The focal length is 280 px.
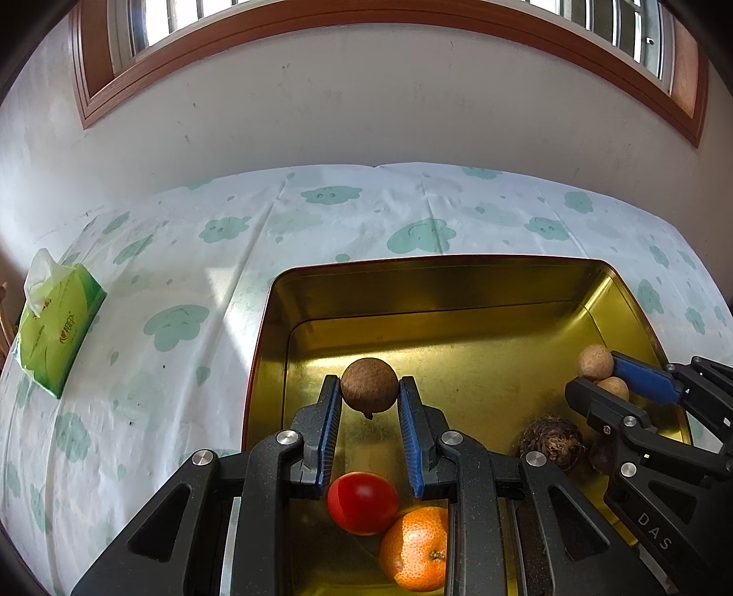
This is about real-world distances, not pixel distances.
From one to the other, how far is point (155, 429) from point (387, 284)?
7.21 inches

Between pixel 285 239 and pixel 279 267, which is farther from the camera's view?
pixel 285 239

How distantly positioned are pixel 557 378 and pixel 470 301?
3.24 inches

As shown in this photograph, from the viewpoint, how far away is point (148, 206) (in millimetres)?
336

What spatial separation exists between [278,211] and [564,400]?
12.25 inches

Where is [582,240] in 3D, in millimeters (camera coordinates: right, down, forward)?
(246, -80, 249)

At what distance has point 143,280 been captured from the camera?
226mm

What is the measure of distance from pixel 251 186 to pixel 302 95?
0.681 ft

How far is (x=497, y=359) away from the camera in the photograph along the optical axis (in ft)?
0.55

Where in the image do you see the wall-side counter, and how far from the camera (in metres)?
(183, 257), 0.243 metres

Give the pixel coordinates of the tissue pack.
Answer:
[55, 321]

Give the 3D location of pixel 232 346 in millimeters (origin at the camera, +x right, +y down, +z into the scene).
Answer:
(-94, 25, 178)

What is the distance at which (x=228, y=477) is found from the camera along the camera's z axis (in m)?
0.06

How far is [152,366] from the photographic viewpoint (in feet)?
0.54

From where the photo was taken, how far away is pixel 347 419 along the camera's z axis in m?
0.15

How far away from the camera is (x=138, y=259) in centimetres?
25.1

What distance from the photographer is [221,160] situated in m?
0.45

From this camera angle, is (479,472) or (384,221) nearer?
(479,472)
